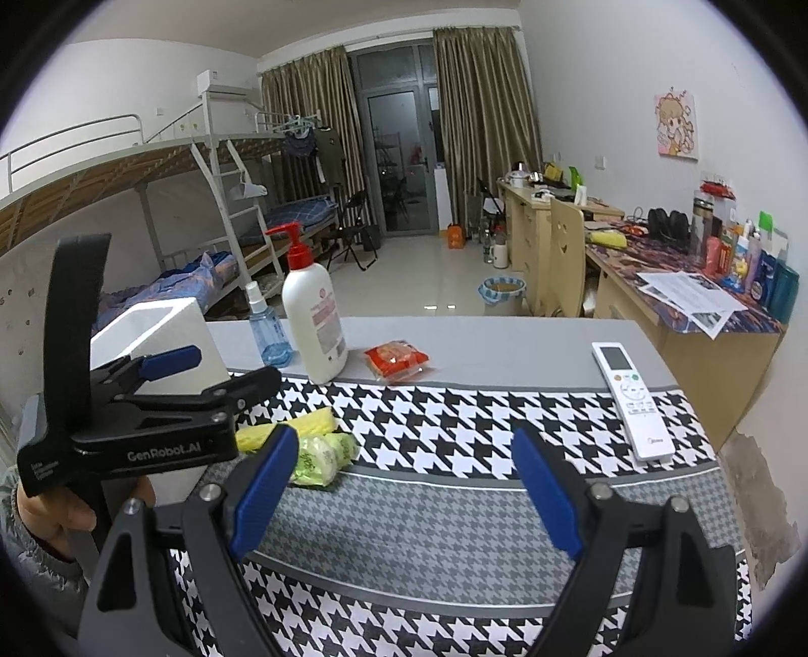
> Would you need to subtract from the box at (x=162, y=339)'s x-coordinate to reach the centre's x?
no
> Scanning the photo from top to bottom, which of the pack or the packet at (x=397, y=359) would you reach first?
the packet
> With fake shallow focus locked on the nearest part of the scene, which of the pack or the packet at (x=397, y=359) would look softer?
the packet
> If the box at (x=162, y=339) were shoved to the right across the picture, would it head toward the middle or the edge?
the middle
> Reading the image line by line, starting at the top like a page of text, which of the packet at (x=397, y=359) or the pack comes earlier?
the packet
> If they were matching objects, which would take up fewer pixels in this wrist-camera shot, the pack or the packet at (x=397, y=359)?
the packet
